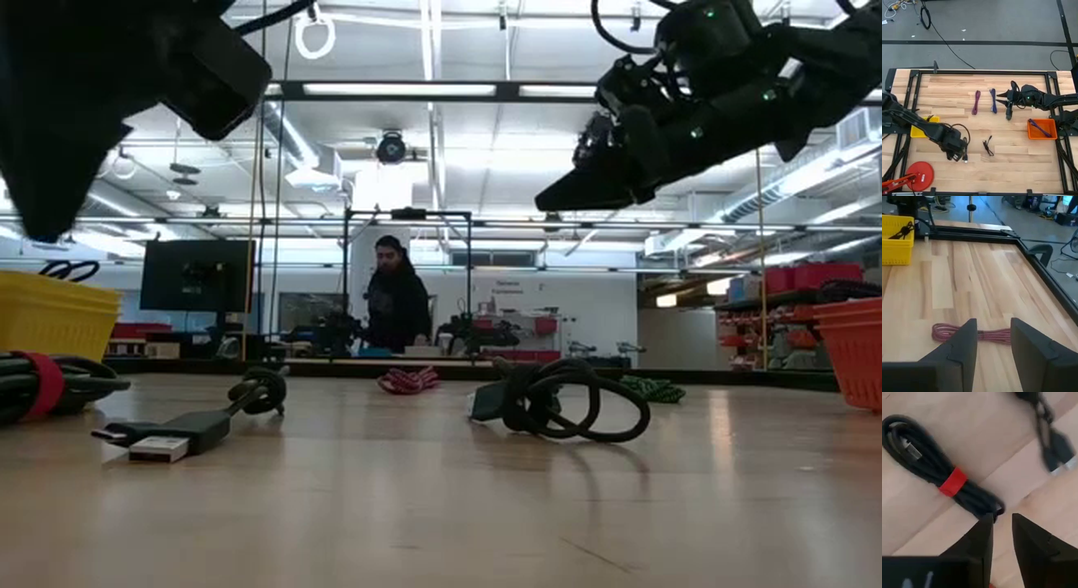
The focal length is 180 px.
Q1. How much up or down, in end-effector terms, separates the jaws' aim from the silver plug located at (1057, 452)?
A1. Up: 0.032 m.

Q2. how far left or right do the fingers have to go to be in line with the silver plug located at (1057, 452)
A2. Right: 0.060 m.

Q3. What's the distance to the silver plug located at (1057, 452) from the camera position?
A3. ~0.177 m.

